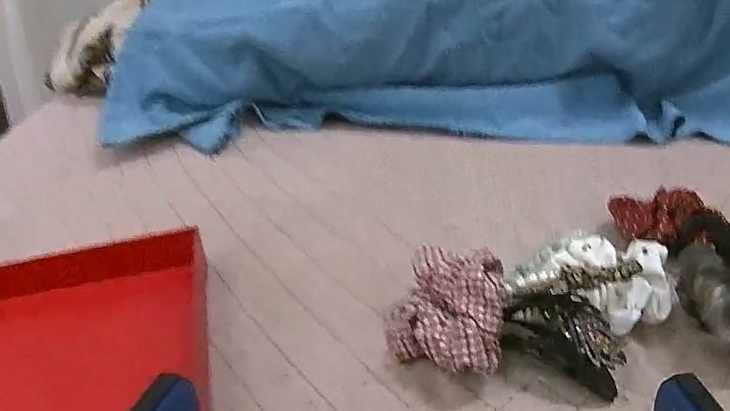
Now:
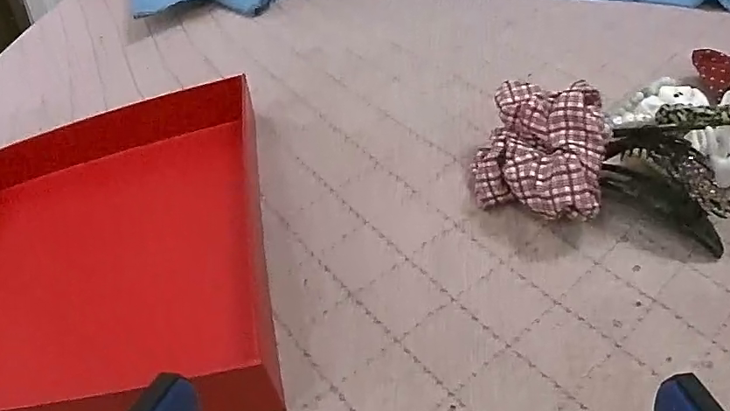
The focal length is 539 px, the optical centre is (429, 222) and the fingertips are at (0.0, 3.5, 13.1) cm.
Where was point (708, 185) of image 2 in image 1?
[601, 339]
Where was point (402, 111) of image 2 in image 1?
[336, 265]
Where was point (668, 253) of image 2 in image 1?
[563, 400]
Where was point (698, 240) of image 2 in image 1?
[591, 389]
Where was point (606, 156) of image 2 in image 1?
[506, 316]
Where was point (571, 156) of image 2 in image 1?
[469, 321]
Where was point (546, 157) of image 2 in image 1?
[449, 321]
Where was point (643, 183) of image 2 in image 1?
[544, 337]
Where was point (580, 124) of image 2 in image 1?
[479, 292]
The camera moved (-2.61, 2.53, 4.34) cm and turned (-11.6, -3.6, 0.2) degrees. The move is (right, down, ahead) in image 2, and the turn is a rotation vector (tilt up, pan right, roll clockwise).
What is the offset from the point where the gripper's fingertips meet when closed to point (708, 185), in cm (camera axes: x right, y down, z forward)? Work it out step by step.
Match in image 1: (601, 339)
Lens distortion: too large to triangulate
Depth by eye ~ 24.6 cm
Right of the camera ~ 14.1 cm
Down from the camera ~ -1.9 cm
Offset = (right, down, depth) - fingertips = (14.1, -1.9, 24.6) - (0.0, 3.5, 13.1) = (14.1, -5.4, 11.5) cm
Between the fingers? no
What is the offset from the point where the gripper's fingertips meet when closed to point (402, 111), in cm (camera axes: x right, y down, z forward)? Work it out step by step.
Match in image 1: (336, 265)
Lens distortion: small
Without the rotation = (336, 265) rotated by (11.6, 3.6, -0.2) degrees = (370, 156)
Disparity in y = 156 - 111 = 45 px
Pixels from centre = 156 - 222 = -66 px
Depth = (focal length * move down - pixels from centre * move ahead) / disparity = (539 * 2.53 - (-66) * 4.34) / 45 = (1363.67 - (-286.44)) / 45 = 1650.11 / 45 = 36.7 cm
Right of the camera ~ -1.9 cm
Down from the camera ~ -7.7 cm
Offset = (right, down, depth) - fingertips = (-1.9, -7.7, 36.7) - (0.0, 3.5, 13.1) = (-1.9, -11.2, 23.6) cm
Between the fingers? no
